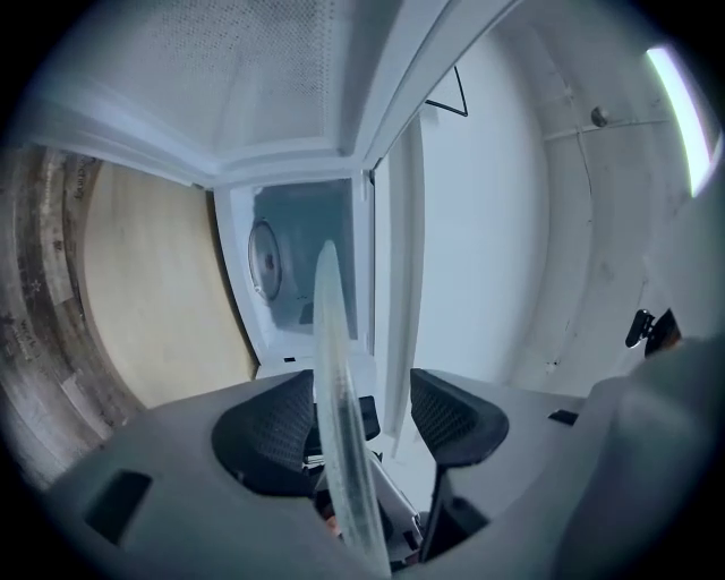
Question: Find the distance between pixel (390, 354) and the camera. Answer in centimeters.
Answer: 124.5 cm

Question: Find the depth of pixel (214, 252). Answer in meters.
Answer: 0.216 m

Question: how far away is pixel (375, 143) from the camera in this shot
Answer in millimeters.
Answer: 133 mm

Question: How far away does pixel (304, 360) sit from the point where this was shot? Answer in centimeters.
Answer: 31.3 cm

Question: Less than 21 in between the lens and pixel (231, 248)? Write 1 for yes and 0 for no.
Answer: 1

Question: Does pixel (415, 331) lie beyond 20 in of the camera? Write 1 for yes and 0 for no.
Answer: 1

